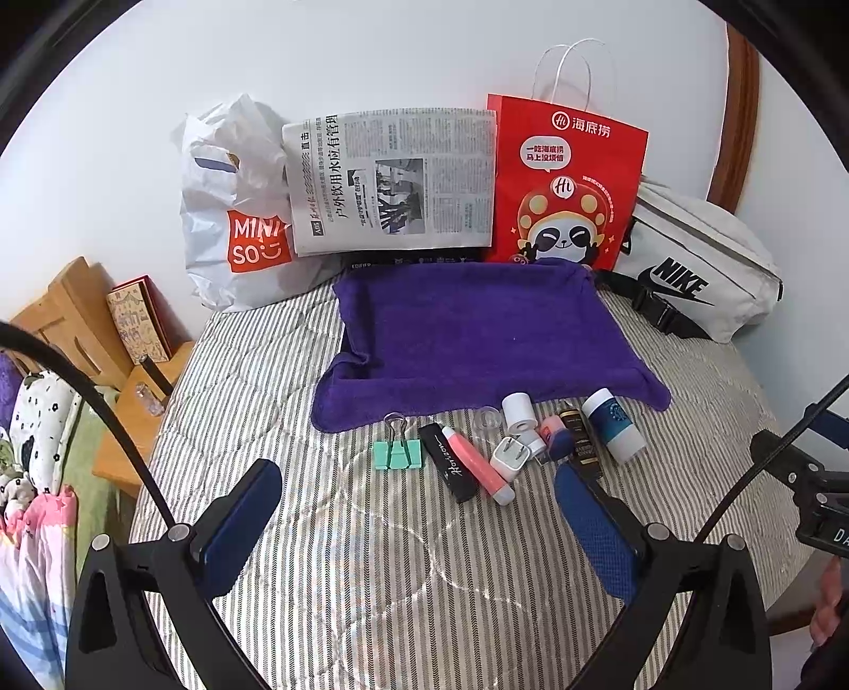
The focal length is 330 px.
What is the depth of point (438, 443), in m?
0.286
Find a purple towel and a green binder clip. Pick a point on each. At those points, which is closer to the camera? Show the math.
Purple towel: pixel (434, 336), depth ≈ 38.5 cm
Green binder clip: pixel (387, 454), depth ≈ 28.0 cm
Comparison: 28.0 < 38.5
Answer: green binder clip
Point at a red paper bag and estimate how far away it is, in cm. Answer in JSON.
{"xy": [567, 166], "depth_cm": 34.7}
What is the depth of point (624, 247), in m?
0.432
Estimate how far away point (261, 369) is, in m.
0.365
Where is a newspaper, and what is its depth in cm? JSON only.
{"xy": [408, 178], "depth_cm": 36.6}
